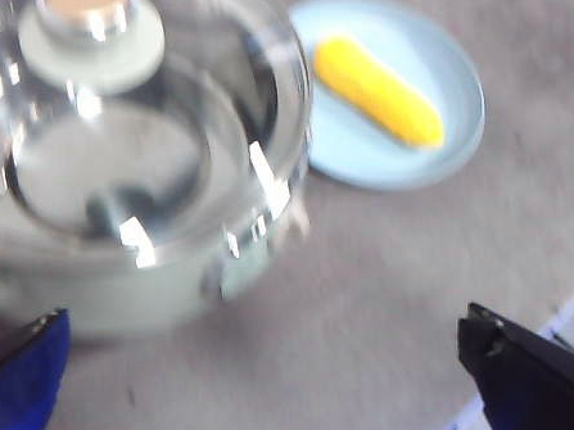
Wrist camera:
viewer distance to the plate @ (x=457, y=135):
49.4 cm.
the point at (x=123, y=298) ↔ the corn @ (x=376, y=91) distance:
28.0 cm.
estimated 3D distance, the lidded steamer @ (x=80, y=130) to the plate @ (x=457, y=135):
30.2 cm.
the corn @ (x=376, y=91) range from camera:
48.1 cm.
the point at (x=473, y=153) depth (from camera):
50.8 cm.
